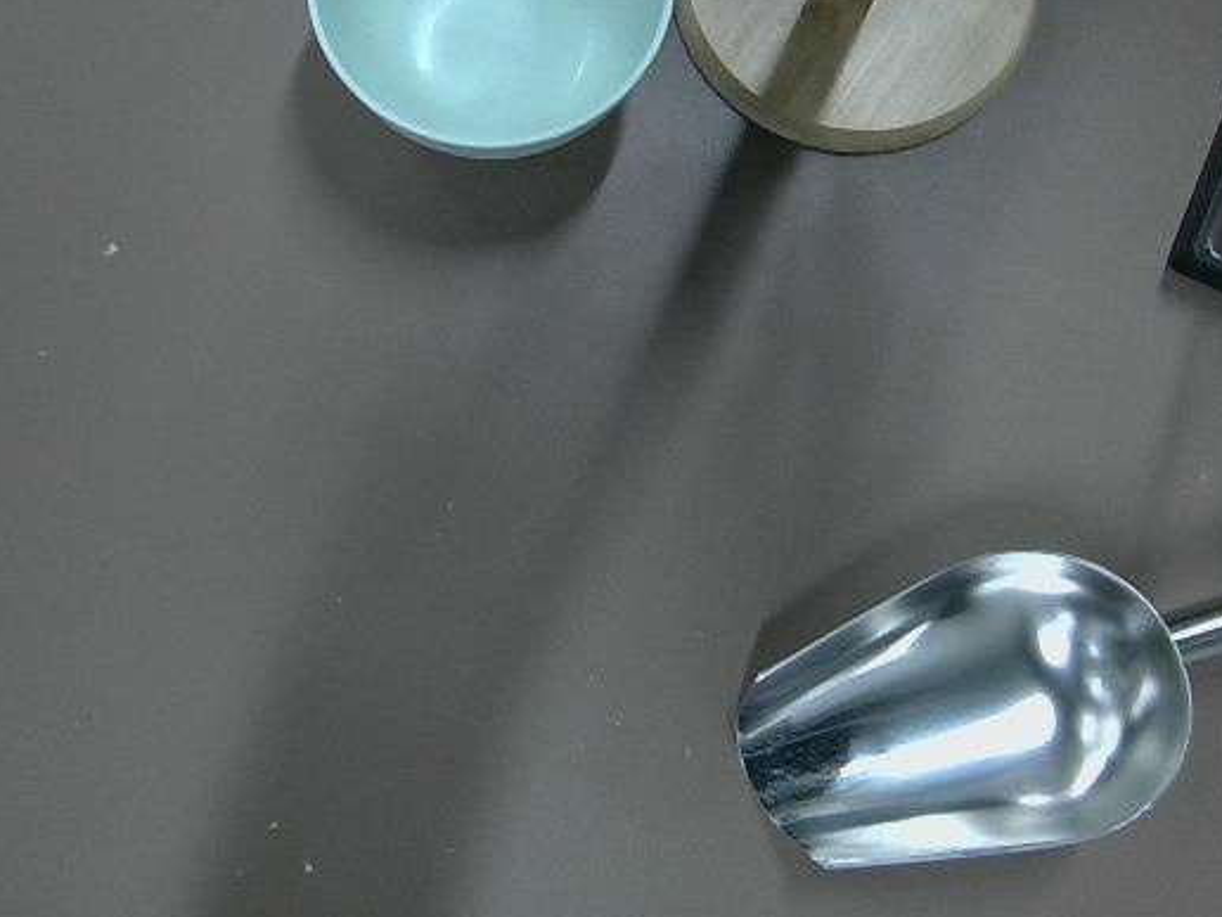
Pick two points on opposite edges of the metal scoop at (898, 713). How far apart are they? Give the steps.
Real span: about 15.0 cm
Edge pixels: (736, 730), (1187, 685)
Apparent span = sqrt((1187 - 736)^2 + (730 - 685)^2) = 453 px
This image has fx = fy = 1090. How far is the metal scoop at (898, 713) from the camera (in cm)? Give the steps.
Depth = focal length * real span / apparent span = 1090 * 15.0 / 453 = 36.1 cm
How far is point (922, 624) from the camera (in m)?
0.394
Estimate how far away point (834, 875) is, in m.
0.395
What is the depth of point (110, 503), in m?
0.420
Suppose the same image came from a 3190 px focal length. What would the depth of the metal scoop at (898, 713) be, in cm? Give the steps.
Depth = focal length * real span / apparent span = 3190 * 15.0 / 453 = 105.6 cm
